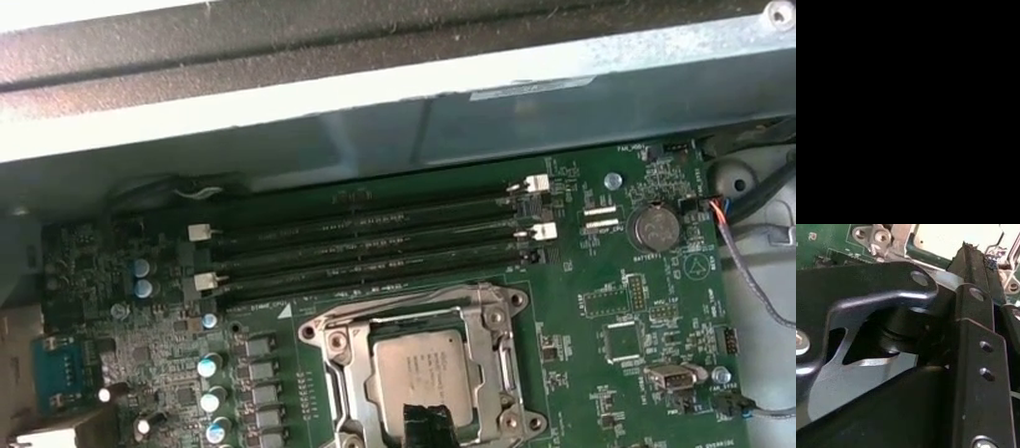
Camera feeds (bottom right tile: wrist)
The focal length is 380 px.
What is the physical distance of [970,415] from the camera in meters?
0.07

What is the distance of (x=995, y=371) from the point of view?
85 millimetres

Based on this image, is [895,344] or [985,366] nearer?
[985,366]

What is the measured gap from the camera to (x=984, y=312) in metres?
0.11

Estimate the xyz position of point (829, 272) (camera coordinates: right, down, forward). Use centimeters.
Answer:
(-2.0, -1.6, 9.7)

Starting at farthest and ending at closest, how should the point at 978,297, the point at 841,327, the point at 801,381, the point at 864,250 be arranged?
the point at 864,250
the point at 978,297
the point at 841,327
the point at 801,381

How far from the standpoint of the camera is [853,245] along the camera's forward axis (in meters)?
0.22

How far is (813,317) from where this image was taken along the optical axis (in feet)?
0.27

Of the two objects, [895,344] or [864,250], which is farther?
[864,250]

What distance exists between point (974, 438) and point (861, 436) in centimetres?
1.9

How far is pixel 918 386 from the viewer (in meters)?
0.08

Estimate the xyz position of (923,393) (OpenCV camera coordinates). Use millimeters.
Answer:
(3, 12, 82)

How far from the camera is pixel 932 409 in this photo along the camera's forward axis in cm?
7.9

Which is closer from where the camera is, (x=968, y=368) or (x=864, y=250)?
(x=968, y=368)

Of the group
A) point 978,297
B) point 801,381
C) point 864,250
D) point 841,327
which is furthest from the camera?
point 864,250

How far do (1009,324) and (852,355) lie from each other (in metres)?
0.05

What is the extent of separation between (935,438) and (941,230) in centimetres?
14.6

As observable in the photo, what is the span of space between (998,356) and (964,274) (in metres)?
0.05

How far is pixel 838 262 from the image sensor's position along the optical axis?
22.1 cm

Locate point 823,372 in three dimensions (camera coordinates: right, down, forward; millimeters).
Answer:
(-20, 8, 95)

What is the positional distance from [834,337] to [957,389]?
1.46 inches

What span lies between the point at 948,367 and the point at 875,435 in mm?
27

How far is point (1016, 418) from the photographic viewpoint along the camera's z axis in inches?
3.38
